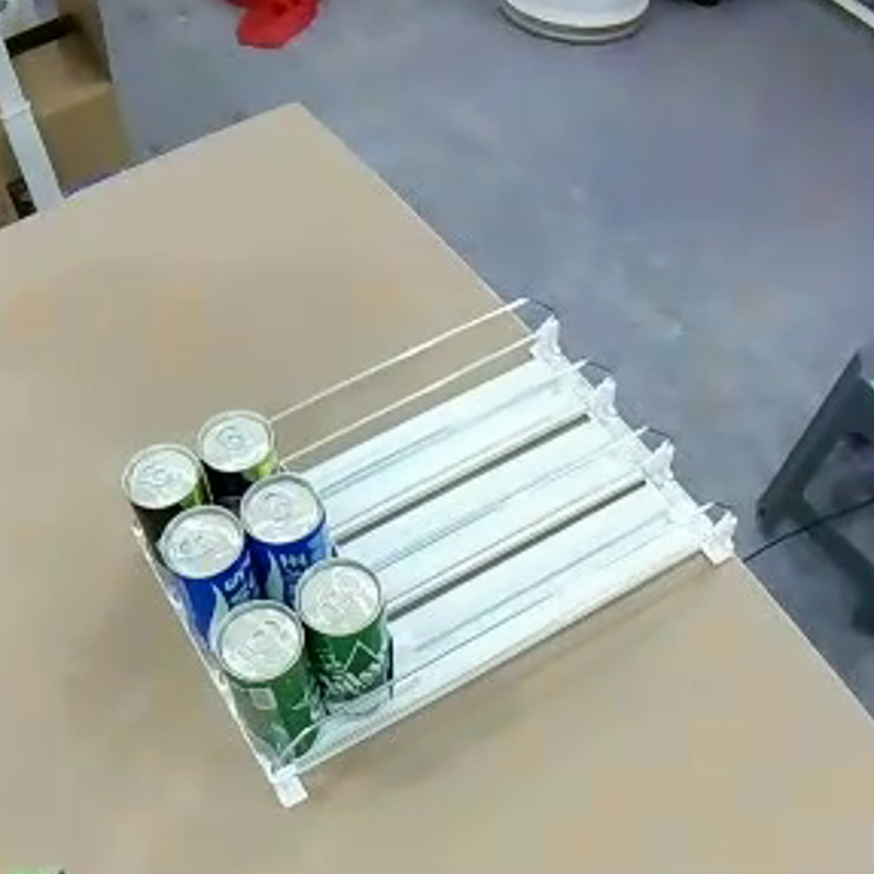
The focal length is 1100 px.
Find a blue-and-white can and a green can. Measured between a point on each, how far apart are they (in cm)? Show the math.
Blue-and-white can: pixel (205, 543), depth ≈ 66.1 cm
Green can: pixel (260, 641), depth ≈ 62.9 cm
Difference in the image plane ≈ 6.8 cm
Depth difference = 66.1 - 62.9 = 3.2 cm
Straight-line distance = √(difference in the image plane² + depth difference²) = √(6.8² + 3.2²) = 7.5 cm
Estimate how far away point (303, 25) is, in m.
2.64
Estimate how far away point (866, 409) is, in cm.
149.2
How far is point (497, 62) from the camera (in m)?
2.51
